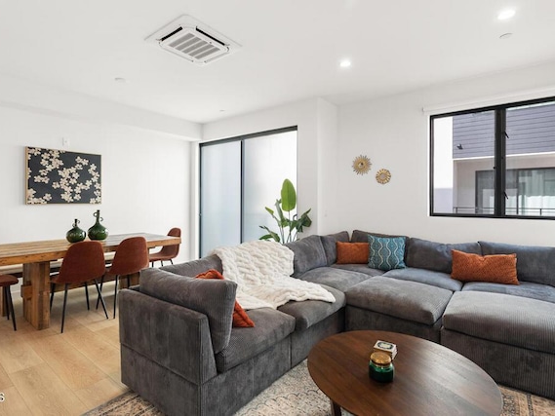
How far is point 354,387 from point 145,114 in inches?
183

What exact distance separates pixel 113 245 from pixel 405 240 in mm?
3398

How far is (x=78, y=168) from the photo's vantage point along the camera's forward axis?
432cm

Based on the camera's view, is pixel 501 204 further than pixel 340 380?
Yes

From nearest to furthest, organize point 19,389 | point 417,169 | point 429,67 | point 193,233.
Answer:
point 19,389, point 429,67, point 417,169, point 193,233

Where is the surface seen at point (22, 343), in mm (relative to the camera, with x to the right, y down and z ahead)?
(-2221, 1183, 2701)

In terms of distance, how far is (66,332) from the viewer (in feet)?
9.65

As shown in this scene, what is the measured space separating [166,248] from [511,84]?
4.73 m

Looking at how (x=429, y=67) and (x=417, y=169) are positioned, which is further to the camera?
(x=417, y=169)

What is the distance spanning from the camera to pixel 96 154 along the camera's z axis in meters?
4.52

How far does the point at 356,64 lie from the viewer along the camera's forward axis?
317 cm

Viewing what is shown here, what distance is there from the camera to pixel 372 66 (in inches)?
126

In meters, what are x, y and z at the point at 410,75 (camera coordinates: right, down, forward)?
(1.45, -1.45, 3.44)

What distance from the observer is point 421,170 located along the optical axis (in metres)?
3.86

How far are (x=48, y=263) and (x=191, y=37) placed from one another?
8.48 feet

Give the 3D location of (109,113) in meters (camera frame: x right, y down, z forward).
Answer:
(-2.32, -1.31, 4.29)

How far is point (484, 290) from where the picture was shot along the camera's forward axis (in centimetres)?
277

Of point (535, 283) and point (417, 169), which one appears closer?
point (535, 283)

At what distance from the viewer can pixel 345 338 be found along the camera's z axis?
1.94 m

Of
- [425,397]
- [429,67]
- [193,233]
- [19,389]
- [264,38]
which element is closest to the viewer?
[425,397]

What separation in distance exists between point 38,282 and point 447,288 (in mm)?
3915

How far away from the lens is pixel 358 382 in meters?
1.47

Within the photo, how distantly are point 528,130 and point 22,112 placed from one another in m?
5.85
